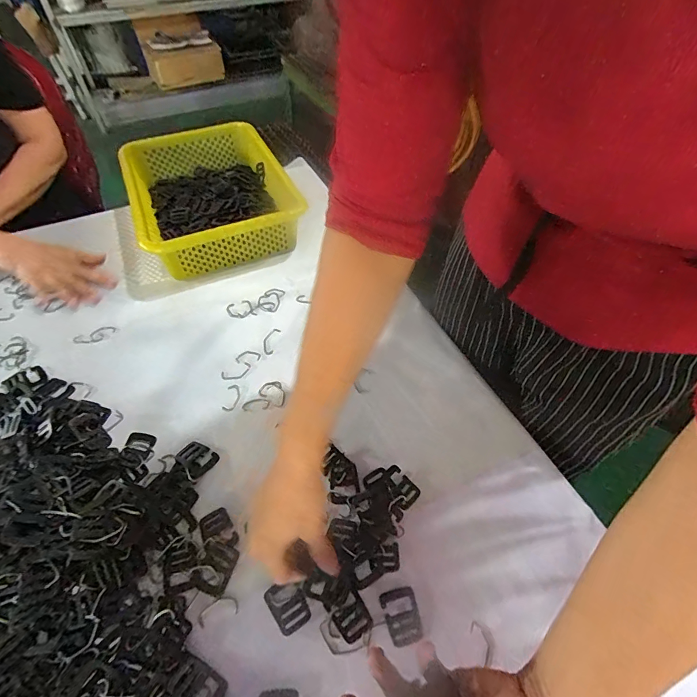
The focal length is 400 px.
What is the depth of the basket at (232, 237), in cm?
72.8
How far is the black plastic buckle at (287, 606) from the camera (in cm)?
37.2
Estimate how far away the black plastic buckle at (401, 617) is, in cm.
36.7
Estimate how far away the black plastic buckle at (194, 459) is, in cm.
46.1
